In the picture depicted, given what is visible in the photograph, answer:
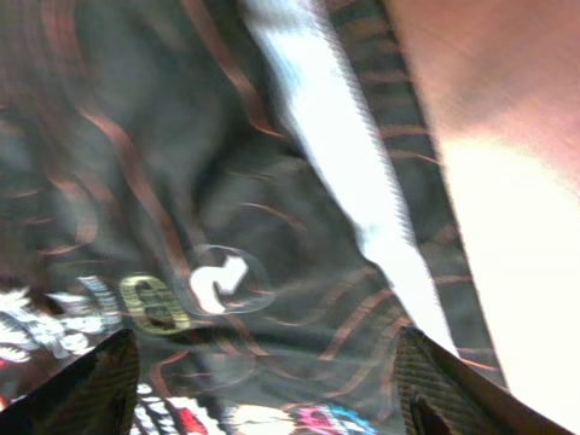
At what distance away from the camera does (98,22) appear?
12.3cm

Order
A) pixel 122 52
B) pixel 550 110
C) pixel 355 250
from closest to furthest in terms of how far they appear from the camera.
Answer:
1. pixel 550 110
2. pixel 122 52
3. pixel 355 250

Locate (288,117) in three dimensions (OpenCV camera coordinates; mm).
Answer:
(-1, -32, 127)

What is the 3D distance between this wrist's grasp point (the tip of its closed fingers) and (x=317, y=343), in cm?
10.2

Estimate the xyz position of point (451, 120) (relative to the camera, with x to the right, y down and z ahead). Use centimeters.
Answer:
(4.6, -2.8, 11.5)

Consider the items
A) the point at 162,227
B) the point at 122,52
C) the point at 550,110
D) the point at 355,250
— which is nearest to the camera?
the point at 550,110

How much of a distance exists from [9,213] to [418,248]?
20.3 centimetres

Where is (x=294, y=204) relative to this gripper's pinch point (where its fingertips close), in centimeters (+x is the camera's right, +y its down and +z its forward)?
(0.8, -3.9, 5.2)

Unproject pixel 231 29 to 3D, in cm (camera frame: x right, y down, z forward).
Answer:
(-1.7, -5.6, 11.5)

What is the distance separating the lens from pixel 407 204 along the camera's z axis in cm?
13.5

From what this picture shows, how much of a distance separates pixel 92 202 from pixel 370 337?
0.14 meters

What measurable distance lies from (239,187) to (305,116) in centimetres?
4.0

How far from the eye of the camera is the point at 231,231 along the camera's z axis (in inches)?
6.43

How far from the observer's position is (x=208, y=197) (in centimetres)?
15.6

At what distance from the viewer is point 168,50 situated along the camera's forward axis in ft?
0.41

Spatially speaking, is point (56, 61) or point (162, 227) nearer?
point (56, 61)

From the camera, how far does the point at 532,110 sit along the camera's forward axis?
0.355 ft

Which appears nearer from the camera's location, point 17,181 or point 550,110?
point 550,110

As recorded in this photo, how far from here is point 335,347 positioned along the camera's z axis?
0.619 ft

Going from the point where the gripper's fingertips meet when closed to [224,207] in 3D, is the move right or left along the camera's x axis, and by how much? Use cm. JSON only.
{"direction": "left", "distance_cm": 2.0}

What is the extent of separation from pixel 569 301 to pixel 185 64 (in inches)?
6.03

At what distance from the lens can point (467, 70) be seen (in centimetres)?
10.6

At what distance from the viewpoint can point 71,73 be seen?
138 mm

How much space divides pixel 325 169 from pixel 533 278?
0.08m

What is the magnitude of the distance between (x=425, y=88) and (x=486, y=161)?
2.9 cm

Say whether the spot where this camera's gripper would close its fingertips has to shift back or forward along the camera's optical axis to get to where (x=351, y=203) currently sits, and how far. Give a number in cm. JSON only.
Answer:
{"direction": "forward", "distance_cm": 4.5}

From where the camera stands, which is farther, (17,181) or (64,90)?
(17,181)
